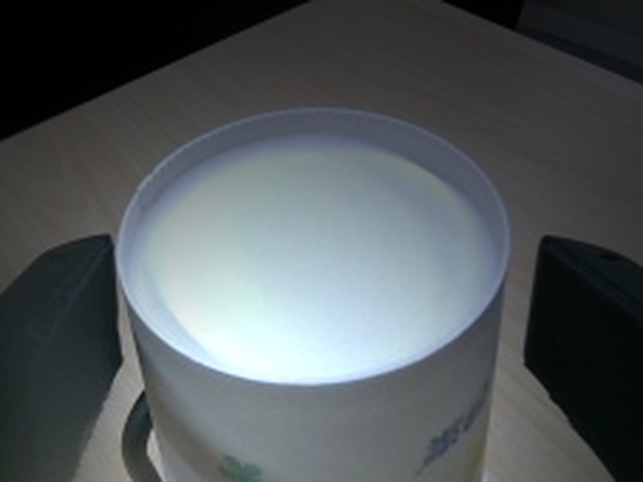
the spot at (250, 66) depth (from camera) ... 0.479 metres.
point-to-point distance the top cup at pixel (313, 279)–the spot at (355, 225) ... 0.013 metres.
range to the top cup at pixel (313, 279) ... 0.091 metres.
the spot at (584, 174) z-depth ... 0.371 metres.
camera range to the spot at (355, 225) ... 0.098 metres.
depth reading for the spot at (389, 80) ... 0.453 metres.
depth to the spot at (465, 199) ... 0.100 metres.
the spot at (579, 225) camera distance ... 0.345 metres.
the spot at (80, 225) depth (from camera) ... 0.368 metres.
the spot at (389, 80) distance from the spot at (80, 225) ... 0.240 metres.
